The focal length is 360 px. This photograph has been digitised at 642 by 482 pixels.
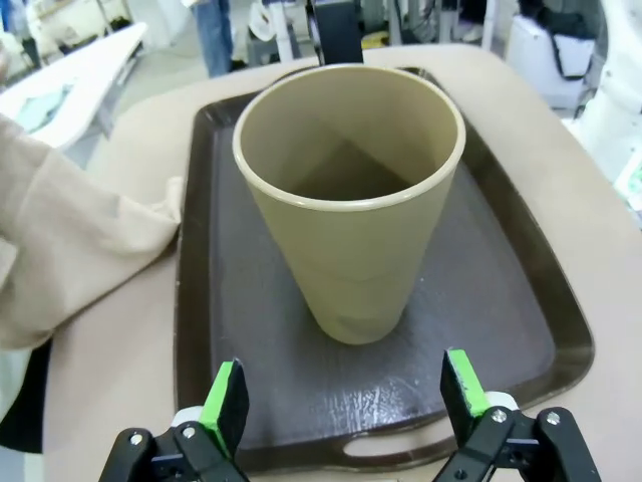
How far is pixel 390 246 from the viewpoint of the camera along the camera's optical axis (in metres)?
0.13

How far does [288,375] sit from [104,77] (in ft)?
2.56

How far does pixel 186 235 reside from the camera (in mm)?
295

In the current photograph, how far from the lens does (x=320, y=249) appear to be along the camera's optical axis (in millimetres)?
132

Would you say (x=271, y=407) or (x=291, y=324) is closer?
(x=271, y=407)

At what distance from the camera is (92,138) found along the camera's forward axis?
2.060ft

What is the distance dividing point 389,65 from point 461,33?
2011 mm

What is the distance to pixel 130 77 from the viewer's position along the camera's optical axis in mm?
2637

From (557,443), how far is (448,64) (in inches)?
20.35

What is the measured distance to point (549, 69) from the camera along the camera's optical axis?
1574 millimetres

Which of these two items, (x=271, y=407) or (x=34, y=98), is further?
(x=34, y=98)

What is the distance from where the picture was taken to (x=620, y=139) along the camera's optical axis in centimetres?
41.8

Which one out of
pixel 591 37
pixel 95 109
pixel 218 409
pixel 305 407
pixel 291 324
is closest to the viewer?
pixel 218 409

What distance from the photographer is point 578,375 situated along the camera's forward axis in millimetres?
191

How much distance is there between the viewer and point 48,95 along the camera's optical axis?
0.67 meters

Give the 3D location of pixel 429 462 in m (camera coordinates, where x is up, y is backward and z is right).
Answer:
(-0.119, -0.172, 0.060)

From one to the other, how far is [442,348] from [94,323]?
0.29 meters

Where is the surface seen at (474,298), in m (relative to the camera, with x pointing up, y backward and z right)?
(-0.039, -0.255, 0.115)

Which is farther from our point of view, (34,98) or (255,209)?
(34,98)

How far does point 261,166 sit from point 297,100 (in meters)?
0.04

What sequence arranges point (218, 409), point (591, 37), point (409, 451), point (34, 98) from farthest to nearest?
point (591, 37), point (34, 98), point (409, 451), point (218, 409)

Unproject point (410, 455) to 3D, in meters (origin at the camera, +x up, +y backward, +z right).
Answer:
(-0.117, -0.179, 0.051)

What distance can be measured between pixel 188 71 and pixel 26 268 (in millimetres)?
2762
